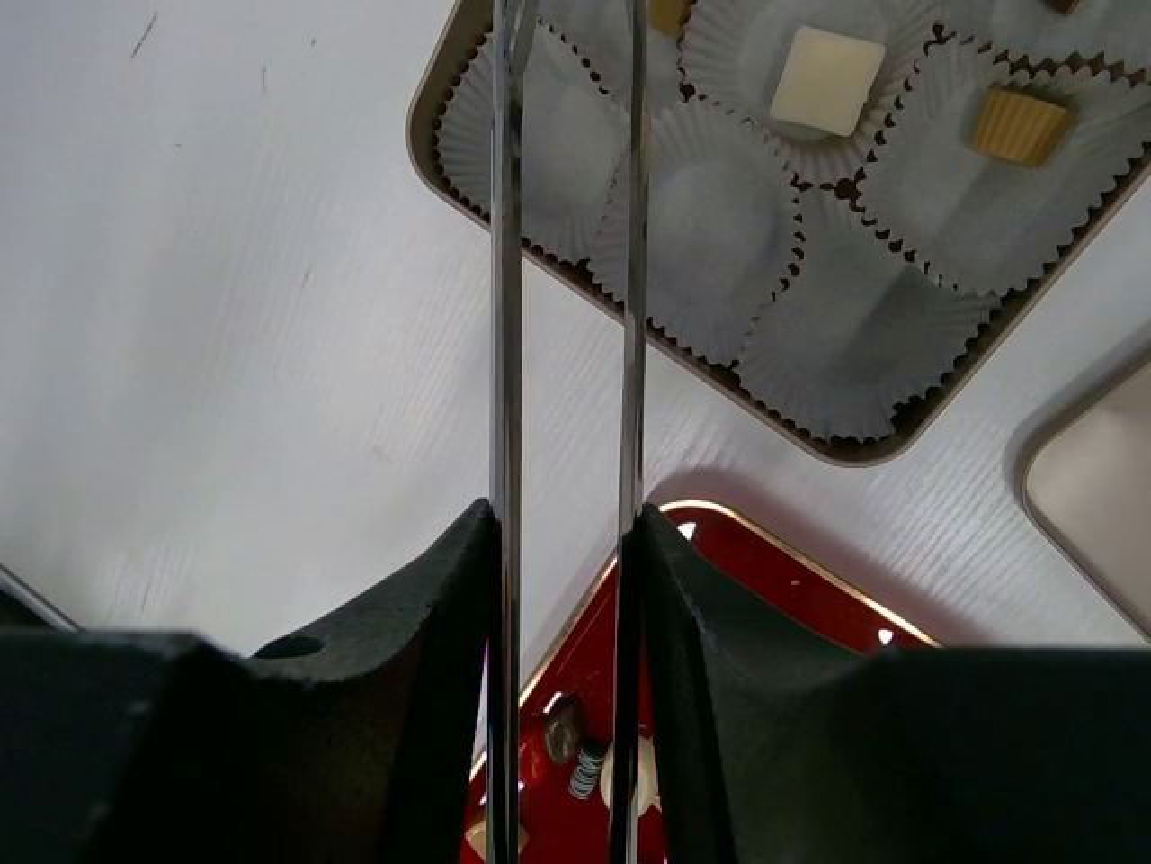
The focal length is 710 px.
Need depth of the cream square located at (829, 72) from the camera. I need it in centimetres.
21.5 centimetres
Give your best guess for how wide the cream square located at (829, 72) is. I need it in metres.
0.027 metres
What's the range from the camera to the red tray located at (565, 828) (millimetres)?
336 millimetres
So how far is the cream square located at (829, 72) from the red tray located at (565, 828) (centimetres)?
33.5 centimetres
